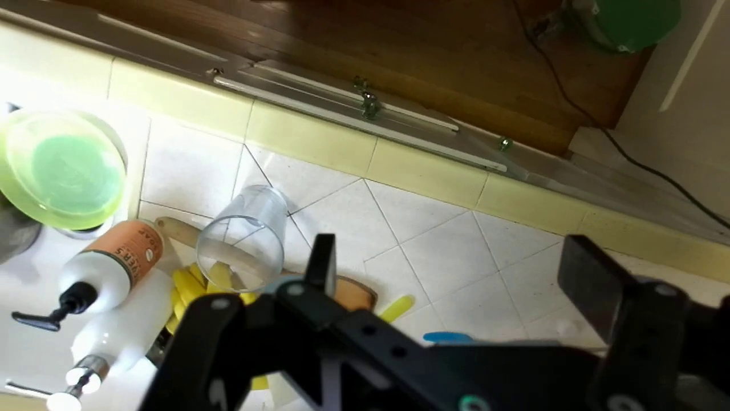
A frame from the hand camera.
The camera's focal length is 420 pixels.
Please report the distance between the lens and the green plate at 74,165.
A: 1296 mm
B: 627 mm
Answer: B
Is pixel 142,153 in excess of 1000 mm from the lens?
A: No
B: Yes
Answer: A
I need to know: is pixel 213,43 nearer the camera than pixel 186,359 is?
A: No
B: Yes
Answer: A
